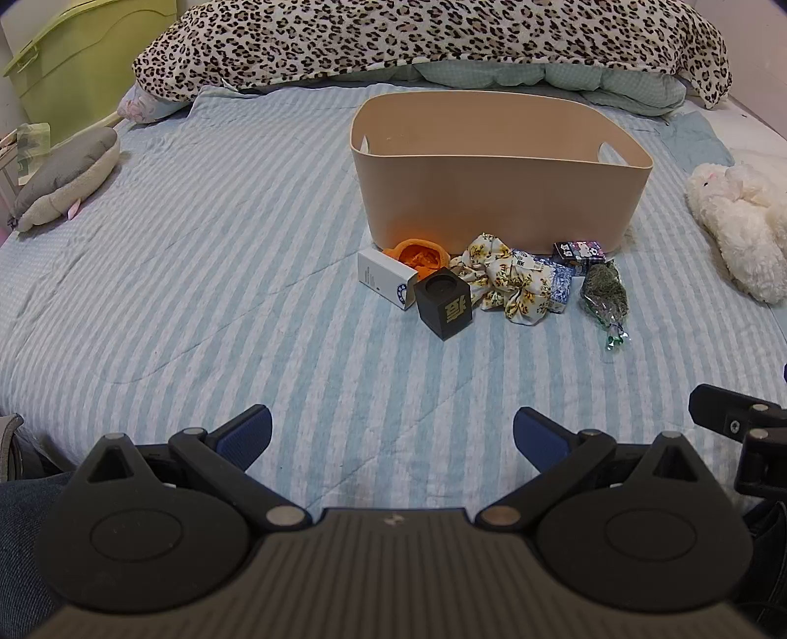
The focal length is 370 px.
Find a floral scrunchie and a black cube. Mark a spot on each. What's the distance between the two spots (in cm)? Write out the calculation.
Floral scrunchie: at (506, 285), depth ≈ 28.7 cm
Black cube: at (443, 304), depth ≈ 27.0 cm
Gap across the image ≈ 5.7 cm
Depth gap = 28.7 − 27.0 = 1.7 cm
Total distance = √(gap across the image² + depth gap²) = √(5.7² + 1.7²) = 5.9 cm
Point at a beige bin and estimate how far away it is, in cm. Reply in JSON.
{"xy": [496, 192], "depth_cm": 28.7}
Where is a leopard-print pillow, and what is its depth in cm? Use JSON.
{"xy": [418, 39], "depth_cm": 61.4}
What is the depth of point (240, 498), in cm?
6.4
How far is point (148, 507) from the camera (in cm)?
5.2
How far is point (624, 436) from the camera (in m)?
0.24
